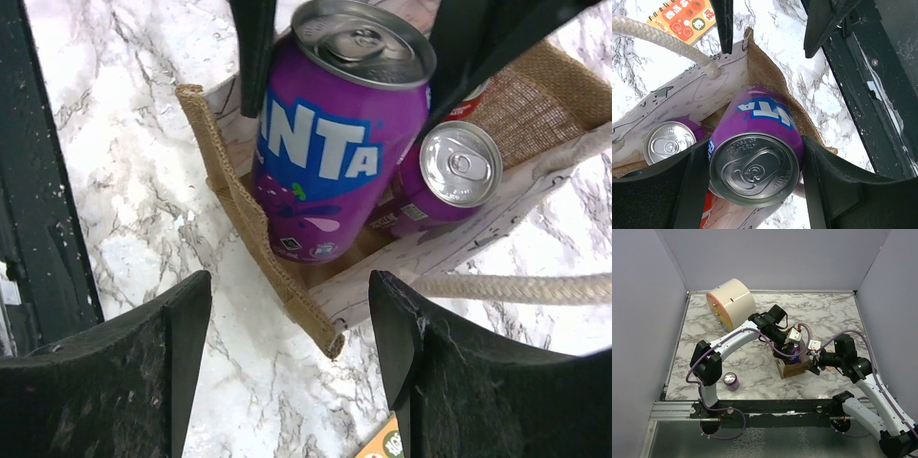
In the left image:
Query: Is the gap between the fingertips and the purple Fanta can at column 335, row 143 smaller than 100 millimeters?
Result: Yep
